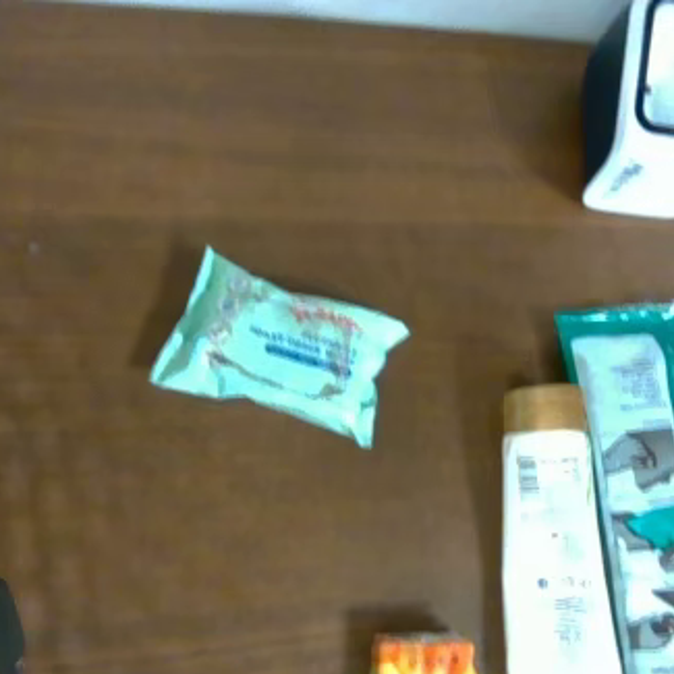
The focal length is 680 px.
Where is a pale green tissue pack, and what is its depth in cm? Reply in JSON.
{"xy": [268, 345], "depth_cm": 36.7}
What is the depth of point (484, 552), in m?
0.404
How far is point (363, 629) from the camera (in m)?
0.382
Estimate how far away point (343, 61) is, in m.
0.457
